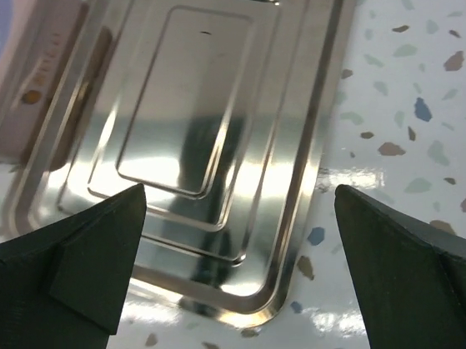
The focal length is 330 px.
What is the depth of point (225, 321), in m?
0.254
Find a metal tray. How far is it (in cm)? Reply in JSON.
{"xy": [203, 87], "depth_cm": 30.1}
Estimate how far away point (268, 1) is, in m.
0.313
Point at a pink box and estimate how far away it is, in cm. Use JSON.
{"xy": [23, 9], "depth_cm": 27.0}
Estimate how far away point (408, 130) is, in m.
0.271
